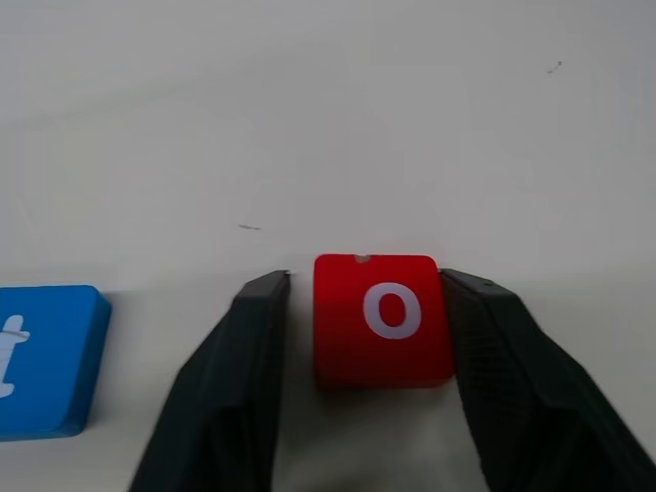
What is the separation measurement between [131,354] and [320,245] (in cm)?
5.5

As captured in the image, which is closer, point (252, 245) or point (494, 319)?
point (494, 319)

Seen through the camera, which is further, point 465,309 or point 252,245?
point 252,245

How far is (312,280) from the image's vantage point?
10.7cm

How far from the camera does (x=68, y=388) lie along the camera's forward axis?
0.08 metres

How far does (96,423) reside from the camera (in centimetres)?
9.0

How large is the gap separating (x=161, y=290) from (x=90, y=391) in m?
0.03

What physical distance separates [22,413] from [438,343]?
0.286 feet

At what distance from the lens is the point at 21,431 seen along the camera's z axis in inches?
3.08

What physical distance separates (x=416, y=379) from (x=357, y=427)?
0.70 inches

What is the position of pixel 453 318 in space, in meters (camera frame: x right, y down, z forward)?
(0.030, 0.016, 0.091)

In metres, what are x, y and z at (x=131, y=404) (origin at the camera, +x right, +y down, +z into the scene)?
(-0.044, 0.037, 0.092)

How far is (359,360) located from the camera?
0.09 metres

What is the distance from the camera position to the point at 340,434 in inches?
3.47

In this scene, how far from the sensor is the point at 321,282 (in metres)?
0.10

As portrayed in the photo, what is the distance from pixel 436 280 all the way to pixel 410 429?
35 millimetres

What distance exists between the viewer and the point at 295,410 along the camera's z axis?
0.09 metres

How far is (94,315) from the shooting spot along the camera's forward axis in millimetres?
93

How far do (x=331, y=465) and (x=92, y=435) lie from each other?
53mm

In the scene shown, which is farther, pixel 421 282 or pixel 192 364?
pixel 421 282

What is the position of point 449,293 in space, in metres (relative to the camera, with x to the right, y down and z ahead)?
(0.029, 0.011, 0.094)
